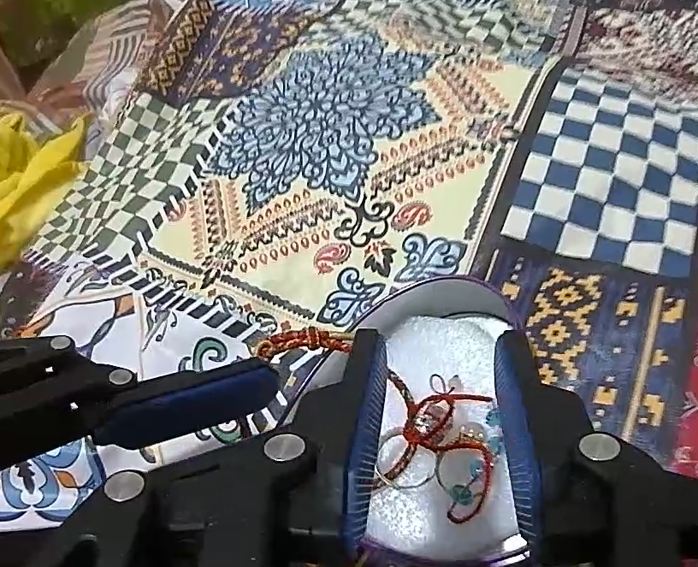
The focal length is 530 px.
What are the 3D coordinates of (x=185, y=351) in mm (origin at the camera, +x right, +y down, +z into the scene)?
(-76, 33, 237)

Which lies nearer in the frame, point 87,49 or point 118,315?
point 118,315

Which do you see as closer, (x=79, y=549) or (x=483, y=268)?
(x=79, y=549)

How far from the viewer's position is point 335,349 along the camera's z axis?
0.18 metres

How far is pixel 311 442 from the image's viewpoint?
8.3 centimetres

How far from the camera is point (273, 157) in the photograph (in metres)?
0.28

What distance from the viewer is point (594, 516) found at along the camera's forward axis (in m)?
0.07

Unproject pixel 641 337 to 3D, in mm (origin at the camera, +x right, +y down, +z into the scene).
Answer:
(106, 23, 174)

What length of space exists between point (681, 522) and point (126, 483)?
3.23 inches

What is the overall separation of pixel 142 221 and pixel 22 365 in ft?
0.54

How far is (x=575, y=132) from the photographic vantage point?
0.745 ft

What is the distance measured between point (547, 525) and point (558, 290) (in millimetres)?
148

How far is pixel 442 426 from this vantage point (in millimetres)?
170

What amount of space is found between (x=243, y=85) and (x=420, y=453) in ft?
1.16

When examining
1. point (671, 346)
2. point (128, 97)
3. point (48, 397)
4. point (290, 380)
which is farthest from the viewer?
point (128, 97)

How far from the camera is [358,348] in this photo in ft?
0.38

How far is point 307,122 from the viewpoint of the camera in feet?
0.92

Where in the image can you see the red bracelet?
(441,422)
